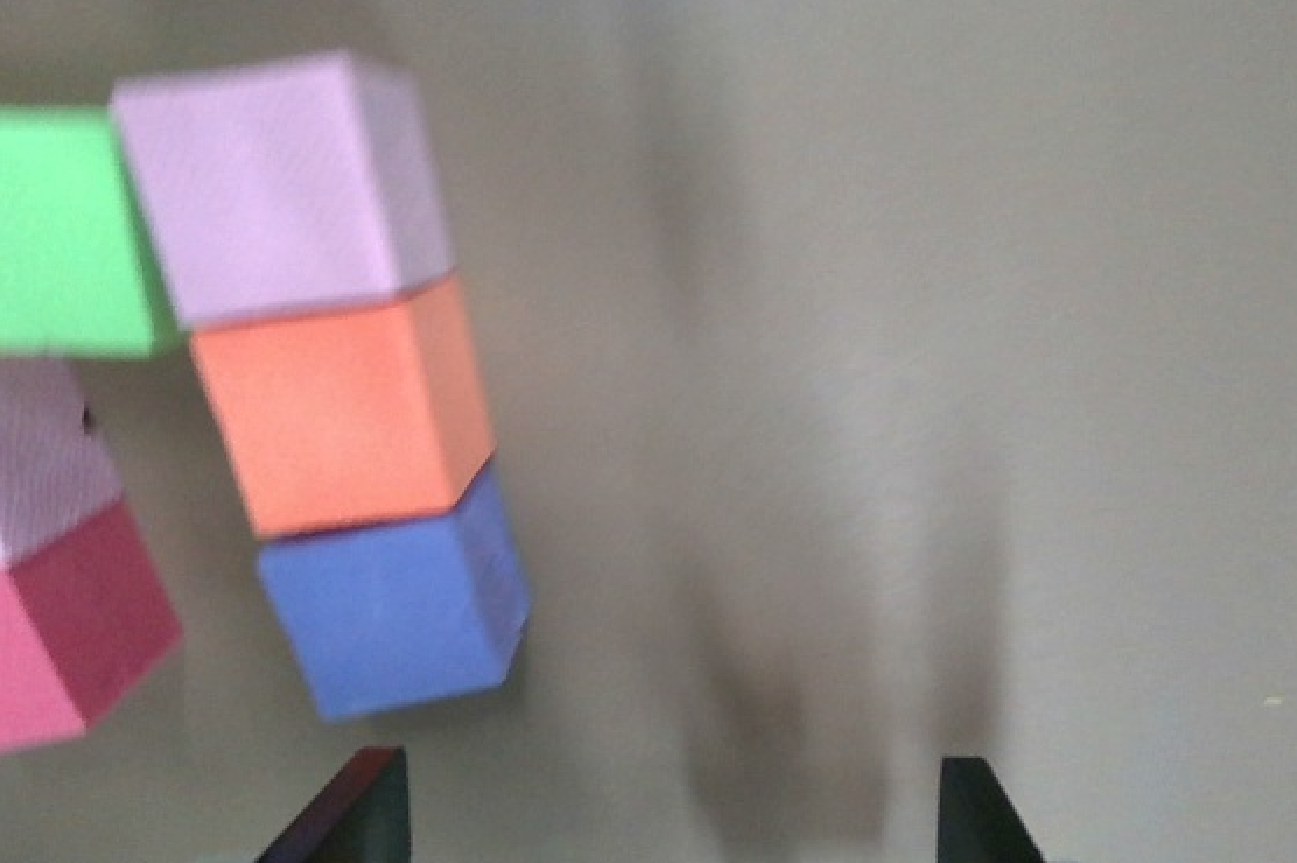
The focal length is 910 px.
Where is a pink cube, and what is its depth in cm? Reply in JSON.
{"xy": [64, 633], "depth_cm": 27.5}
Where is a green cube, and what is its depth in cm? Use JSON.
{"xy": [61, 229], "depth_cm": 23.0}
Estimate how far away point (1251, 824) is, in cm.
38.1
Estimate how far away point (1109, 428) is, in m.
0.323
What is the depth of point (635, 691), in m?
0.347
